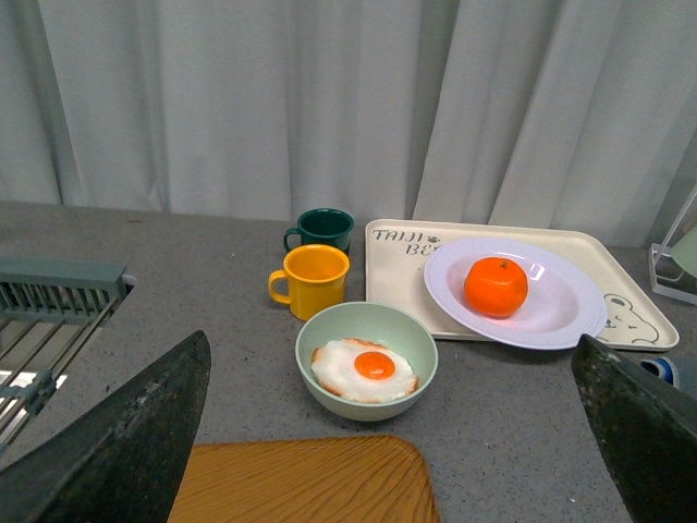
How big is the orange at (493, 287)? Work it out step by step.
Physical span: about 7.3 cm
Edge pixels: (464, 287), (527, 287)
Apparent span = 527 - 464 = 63 px
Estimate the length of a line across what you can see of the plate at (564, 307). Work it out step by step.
Physical span: about 22.5 cm
Edge pixels: (425, 267), (605, 319)
Apparent span = sqrt((605 - 425)^2 + (319 - 267)^2) = 187 px
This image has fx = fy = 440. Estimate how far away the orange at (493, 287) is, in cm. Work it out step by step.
Distance = focal length * physical span / apparent span = 440 * 7.3 / 63 = 51.0 cm
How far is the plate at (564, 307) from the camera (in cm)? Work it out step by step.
Distance = focal length * physical span / apparent span = 440 * 22.5 / 187 = 52.9 cm
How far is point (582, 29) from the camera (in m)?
0.537
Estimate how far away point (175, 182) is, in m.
0.706
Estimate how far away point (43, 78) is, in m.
0.635
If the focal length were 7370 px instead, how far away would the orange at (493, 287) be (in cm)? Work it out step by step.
Distance = focal length * physical span / apparent span = 7370 * 7.3 / 63 = 854.0 cm
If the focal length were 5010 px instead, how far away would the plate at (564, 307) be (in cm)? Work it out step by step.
Distance = focal length * physical span / apparent span = 5010 * 22.5 / 187 = 602.8 cm
